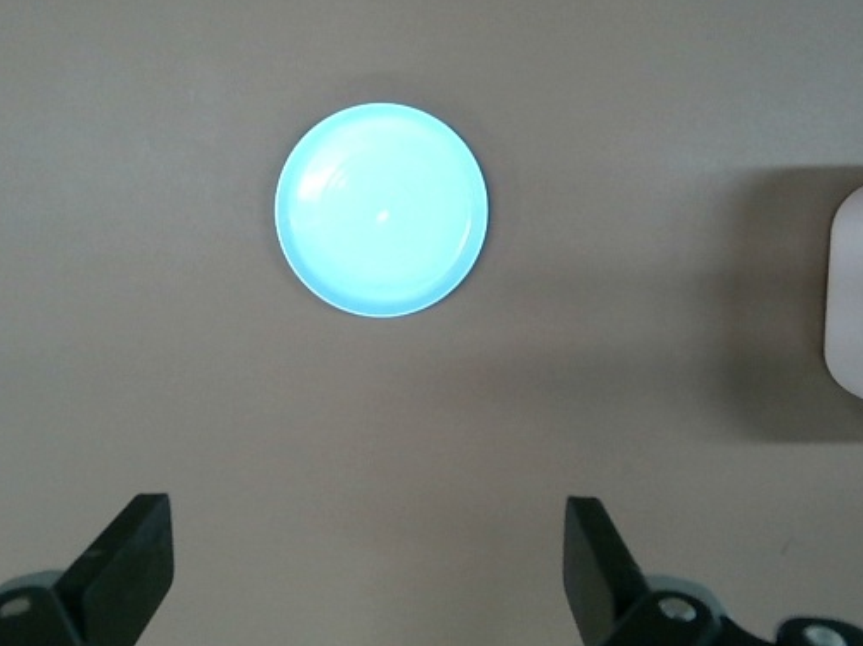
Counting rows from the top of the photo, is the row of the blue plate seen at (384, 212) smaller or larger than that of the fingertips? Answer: smaller
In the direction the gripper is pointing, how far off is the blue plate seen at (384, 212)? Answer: 43.6 centimetres
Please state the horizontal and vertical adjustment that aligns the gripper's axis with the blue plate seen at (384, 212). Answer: 1.3 centimetres left, 8.6 centimetres up
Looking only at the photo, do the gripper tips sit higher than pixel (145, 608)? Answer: yes
